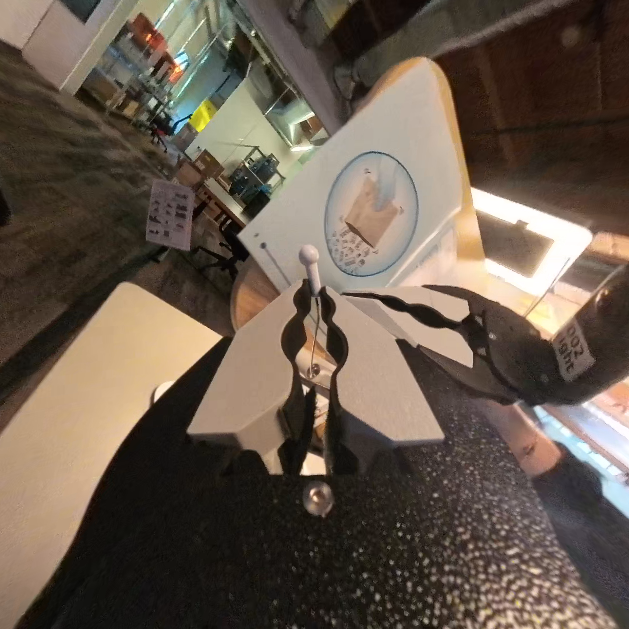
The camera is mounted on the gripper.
point (607,447) camera depth - 4.56 m
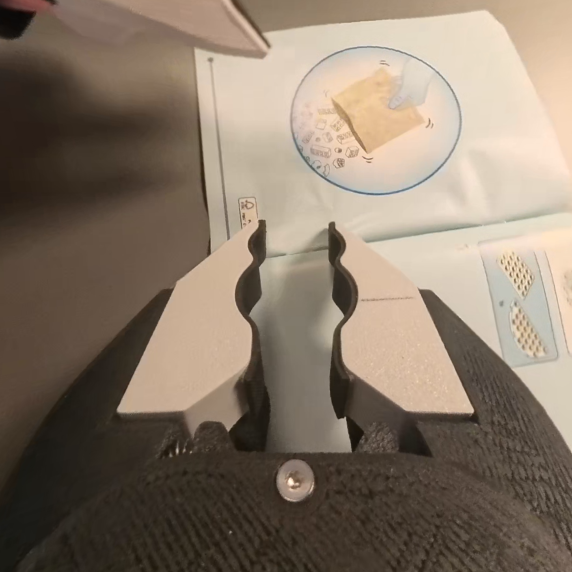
point (129,20) camera depth - 0.09 m
